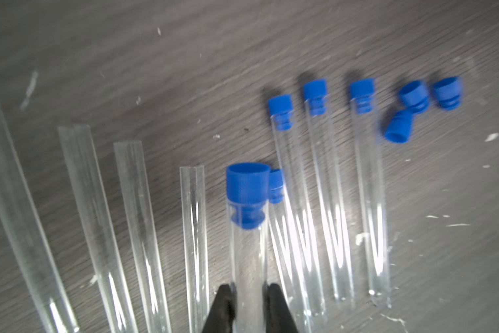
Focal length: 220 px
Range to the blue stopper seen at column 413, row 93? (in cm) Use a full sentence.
The distance from the camera to the blue stopper seen at column 413, row 93 comes out to 15.3cm.

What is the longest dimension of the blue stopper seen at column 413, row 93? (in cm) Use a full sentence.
Measured along its longest side, the blue stopper seen at column 413, row 93 is about 2.2cm.

